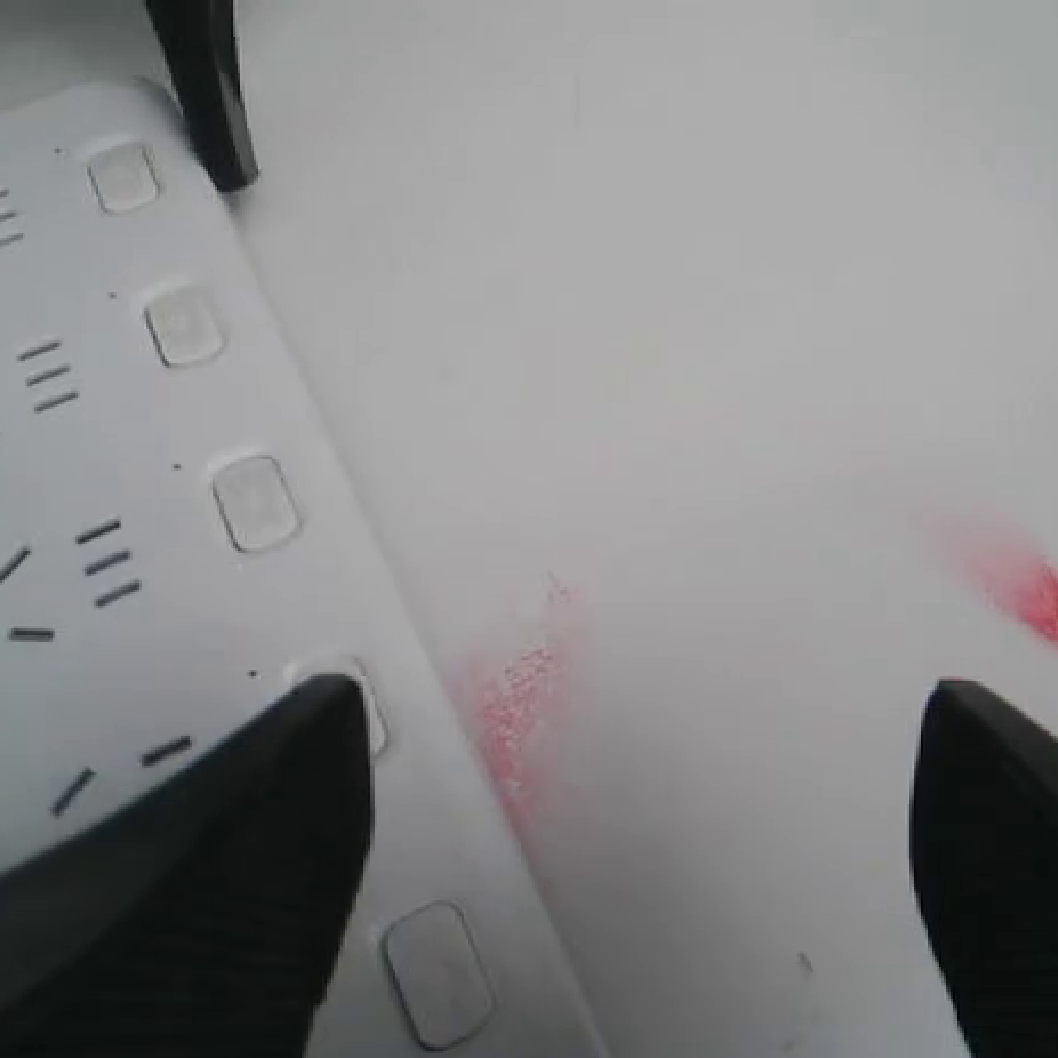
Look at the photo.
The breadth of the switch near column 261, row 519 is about 1.1 cm.
